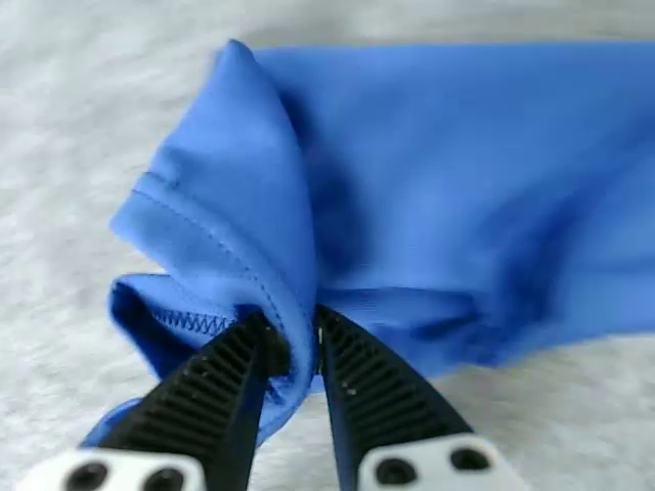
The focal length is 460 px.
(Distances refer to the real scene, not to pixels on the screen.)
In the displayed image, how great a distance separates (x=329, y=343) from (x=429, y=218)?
0.265 feet

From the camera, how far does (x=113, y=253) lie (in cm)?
20.2

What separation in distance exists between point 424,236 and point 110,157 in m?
0.127

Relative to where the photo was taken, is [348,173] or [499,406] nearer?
[348,173]

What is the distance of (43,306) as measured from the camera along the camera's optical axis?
8.36 inches

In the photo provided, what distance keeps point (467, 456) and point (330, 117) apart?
0.119m

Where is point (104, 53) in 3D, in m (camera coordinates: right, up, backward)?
(-0.077, 0.068, -0.170)

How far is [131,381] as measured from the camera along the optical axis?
23.0 centimetres

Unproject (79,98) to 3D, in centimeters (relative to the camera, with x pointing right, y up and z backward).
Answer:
(-8.9, 5.3, -17.6)

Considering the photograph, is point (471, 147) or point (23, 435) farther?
point (23, 435)

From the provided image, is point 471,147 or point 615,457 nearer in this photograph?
point 471,147

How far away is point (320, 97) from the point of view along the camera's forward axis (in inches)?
6.37

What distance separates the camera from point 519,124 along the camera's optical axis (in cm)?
16.3

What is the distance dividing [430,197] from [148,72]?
0.114 m

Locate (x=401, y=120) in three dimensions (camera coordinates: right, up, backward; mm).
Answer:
(30, 42, -163)

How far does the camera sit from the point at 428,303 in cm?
18.5

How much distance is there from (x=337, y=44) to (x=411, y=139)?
45mm

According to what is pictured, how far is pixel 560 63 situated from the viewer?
158 millimetres

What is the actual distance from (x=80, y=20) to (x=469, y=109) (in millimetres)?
141

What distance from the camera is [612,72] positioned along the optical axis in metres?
0.157

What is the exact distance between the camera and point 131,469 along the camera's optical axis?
71 millimetres
